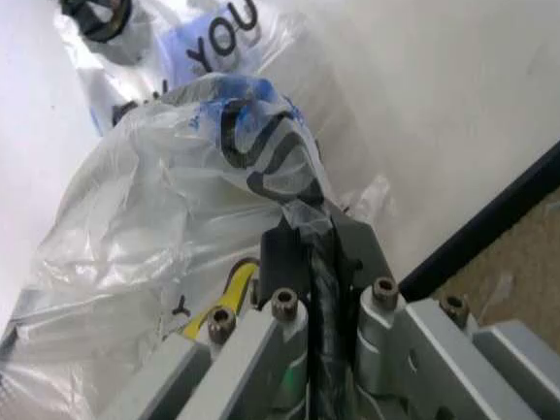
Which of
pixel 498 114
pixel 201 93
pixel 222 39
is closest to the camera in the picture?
pixel 201 93

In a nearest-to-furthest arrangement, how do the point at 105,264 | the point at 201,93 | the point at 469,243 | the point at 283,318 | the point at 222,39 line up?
the point at 283,318 < the point at 201,93 < the point at 105,264 < the point at 222,39 < the point at 469,243

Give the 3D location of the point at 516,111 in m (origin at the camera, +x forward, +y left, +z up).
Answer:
(0.420, -0.312, 0.098)

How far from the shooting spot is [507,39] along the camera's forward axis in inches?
15.11

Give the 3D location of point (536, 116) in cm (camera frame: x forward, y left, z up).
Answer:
(42.5, -34.2, 9.3)

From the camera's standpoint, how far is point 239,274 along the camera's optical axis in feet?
0.457

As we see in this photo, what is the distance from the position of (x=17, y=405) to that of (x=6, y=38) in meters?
0.331

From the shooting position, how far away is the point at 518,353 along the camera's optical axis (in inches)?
2.70

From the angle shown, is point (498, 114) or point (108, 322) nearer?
point (108, 322)

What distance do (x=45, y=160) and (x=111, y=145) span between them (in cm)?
34.0

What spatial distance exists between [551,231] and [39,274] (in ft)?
1.911

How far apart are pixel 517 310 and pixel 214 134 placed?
0.477m

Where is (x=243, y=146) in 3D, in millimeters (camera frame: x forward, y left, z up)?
(120, 14, 18)

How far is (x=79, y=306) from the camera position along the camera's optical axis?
0.173 m

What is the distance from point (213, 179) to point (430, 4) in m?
0.349

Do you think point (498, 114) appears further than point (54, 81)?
Yes

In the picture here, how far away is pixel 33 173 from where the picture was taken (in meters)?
0.415

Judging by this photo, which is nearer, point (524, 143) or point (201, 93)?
point (201, 93)

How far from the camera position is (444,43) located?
38.1 centimetres

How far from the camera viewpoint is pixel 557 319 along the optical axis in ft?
1.287

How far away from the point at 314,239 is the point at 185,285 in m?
0.073

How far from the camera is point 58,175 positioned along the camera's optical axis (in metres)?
0.418

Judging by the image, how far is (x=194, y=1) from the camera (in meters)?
0.323
